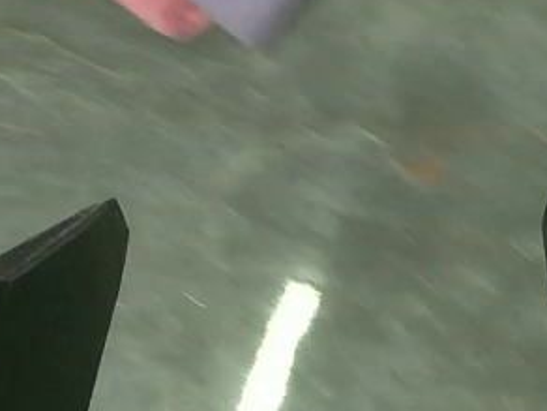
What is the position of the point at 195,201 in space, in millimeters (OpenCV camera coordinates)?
(-33, -2, 319)

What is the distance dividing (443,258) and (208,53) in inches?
5.28

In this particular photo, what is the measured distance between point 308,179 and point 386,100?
47 mm

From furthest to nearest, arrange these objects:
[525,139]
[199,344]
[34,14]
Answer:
[34,14] > [199,344] > [525,139]

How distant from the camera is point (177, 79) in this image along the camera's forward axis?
0.326 m

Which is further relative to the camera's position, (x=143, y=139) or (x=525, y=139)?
(x=143, y=139)

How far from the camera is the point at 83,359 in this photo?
5.21 inches

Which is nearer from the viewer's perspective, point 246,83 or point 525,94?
point 525,94

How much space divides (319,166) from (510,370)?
0.111 meters

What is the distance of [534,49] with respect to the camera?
29.5 centimetres

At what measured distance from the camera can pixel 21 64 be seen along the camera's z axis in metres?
0.342

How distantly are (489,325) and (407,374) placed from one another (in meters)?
0.038

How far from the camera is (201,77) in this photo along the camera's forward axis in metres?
0.324

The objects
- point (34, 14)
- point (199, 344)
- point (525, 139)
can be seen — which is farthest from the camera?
point (34, 14)

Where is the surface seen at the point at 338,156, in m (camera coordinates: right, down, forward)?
(0.027, -0.021, 0.308)

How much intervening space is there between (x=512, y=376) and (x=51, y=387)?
0.214 meters

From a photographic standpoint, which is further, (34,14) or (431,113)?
(34,14)

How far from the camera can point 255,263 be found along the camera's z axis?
0.312 meters

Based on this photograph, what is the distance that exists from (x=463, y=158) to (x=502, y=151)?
0.054 ft

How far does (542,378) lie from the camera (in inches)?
11.21

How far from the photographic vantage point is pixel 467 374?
0.954 ft

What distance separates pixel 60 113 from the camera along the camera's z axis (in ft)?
1.101

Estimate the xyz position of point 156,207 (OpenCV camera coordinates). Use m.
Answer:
(-0.050, 0.000, 0.323)
